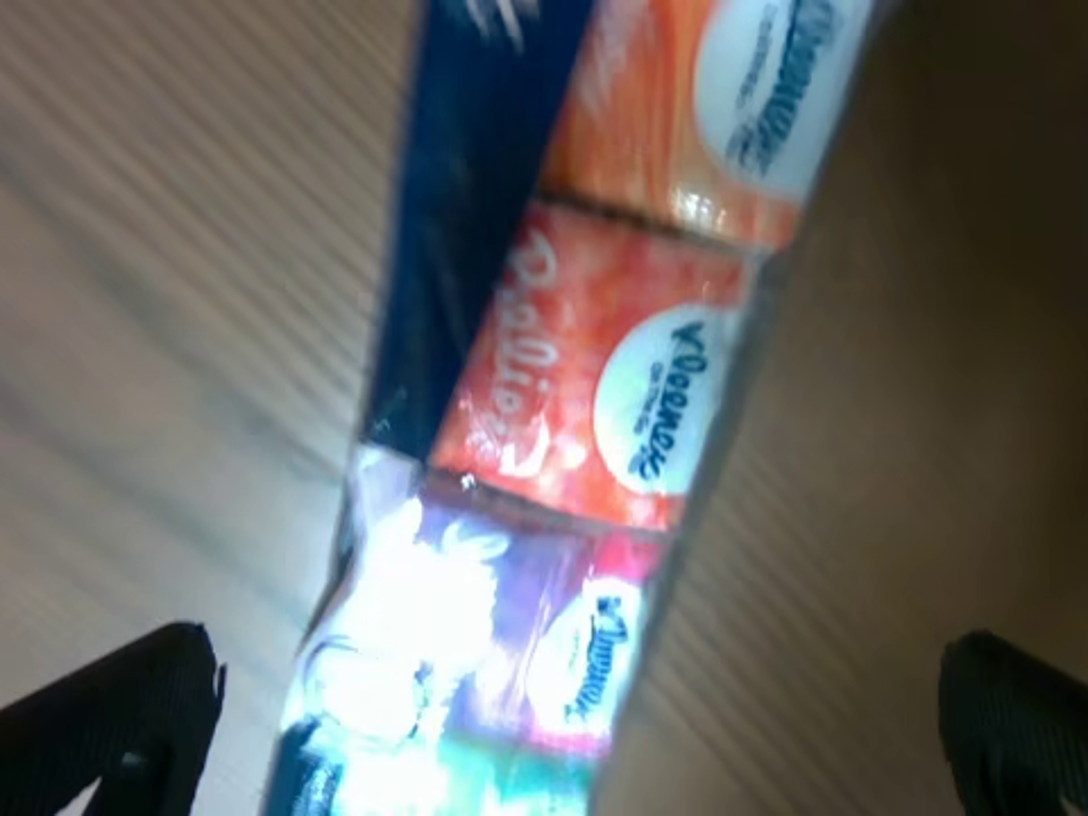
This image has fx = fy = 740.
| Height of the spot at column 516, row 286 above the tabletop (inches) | 2 |
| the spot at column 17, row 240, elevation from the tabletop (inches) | 0 |
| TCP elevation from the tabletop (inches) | 4 |
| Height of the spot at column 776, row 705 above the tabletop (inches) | 0 |
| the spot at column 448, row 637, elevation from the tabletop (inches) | 2 |
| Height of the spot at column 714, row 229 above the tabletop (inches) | 2 |
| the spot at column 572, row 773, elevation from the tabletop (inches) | 2 |
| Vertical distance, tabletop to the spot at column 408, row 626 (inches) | 2 |
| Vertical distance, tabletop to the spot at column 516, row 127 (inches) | 2 |
